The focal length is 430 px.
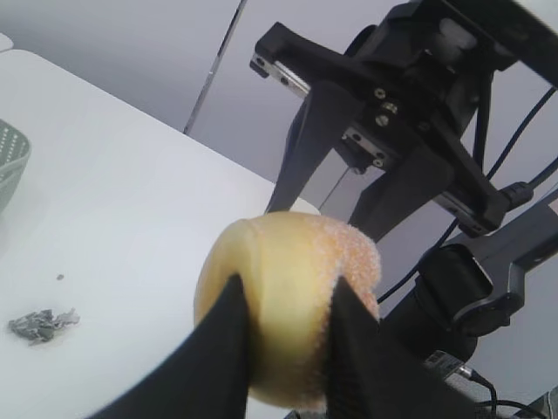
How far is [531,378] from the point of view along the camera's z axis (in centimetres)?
101.2

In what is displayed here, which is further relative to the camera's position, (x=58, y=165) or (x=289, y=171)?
(x=58, y=165)

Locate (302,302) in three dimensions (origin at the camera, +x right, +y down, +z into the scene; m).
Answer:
(0.005, 0.024, 0.095)

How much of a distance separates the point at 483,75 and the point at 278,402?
0.574 ft

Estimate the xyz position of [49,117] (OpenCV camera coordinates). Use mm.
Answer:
(-322, -108, 604)

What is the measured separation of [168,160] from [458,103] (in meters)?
0.536

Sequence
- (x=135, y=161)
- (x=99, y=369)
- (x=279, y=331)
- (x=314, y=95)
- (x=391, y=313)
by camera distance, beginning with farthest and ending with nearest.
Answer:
(x=135, y=161)
(x=391, y=313)
(x=99, y=369)
(x=314, y=95)
(x=279, y=331)

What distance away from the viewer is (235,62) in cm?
81.5

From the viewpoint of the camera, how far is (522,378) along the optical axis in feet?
3.330

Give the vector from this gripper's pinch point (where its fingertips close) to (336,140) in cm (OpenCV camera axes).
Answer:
(2.2, -5.6, 6.6)

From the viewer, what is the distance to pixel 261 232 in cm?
10.8

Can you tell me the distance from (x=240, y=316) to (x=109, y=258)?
16.33 inches

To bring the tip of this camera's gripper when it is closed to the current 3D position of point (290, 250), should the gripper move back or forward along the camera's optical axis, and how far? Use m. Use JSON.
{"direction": "back", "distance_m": 0.019}

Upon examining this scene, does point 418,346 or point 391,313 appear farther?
point 391,313

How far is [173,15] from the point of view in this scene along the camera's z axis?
30.31 inches

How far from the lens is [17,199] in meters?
0.469

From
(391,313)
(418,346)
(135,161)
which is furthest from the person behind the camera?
(135,161)

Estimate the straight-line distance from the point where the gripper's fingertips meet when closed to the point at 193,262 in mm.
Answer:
422

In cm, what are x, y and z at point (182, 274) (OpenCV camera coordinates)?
(-11.4, 9.2, 50.2)

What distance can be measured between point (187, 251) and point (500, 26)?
43.7 cm

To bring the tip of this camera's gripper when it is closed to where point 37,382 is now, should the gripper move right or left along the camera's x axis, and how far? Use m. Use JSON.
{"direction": "left", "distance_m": 0.195}

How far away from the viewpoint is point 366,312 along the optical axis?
0.095 metres

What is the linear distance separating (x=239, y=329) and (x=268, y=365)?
12 mm

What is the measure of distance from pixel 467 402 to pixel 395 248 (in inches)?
38.68

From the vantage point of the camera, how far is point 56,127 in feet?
1.951

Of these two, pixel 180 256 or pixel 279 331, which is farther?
pixel 180 256

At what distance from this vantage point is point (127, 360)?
1.287 ft
